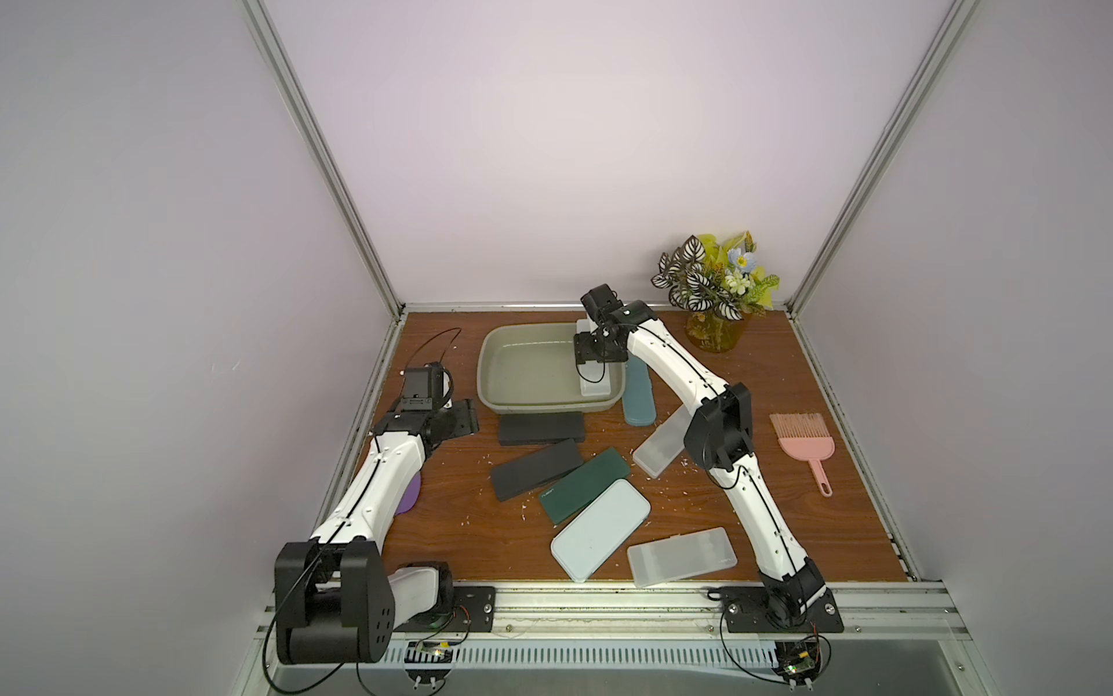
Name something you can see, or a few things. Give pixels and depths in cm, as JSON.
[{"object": "dark grey flat pencil case", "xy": [535, 428], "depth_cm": 98.7}, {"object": "flower plant in glass vase", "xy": [720, 290], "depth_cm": 92.1}, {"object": "translucent white pencil case front", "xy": [688, 554], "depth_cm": 79.9}, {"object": "pink comb brush", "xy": [801, 437], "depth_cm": 96.3}, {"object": "dark green pencil case", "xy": [584, 484], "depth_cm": 88.4}]
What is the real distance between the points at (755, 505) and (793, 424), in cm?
39.9
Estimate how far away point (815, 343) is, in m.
1.199
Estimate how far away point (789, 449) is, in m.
0.941
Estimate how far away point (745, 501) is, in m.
0.655
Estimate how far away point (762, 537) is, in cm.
65.5
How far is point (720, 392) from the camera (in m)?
0.640
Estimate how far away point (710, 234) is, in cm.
108.0
